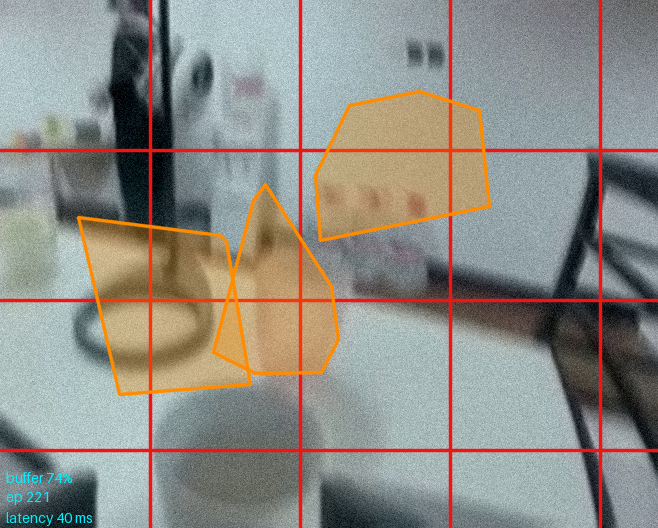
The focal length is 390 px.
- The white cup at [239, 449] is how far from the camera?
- about 0.19 m
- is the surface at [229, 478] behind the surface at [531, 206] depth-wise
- no
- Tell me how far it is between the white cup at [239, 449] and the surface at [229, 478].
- about 0.02 m
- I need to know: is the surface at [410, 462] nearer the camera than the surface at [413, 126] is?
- yes
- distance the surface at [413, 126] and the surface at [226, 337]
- about 2.20 m
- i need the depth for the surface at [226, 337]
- about 0.37 m
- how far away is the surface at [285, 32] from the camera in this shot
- about 2.23 m
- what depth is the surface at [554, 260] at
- about 2.34 m
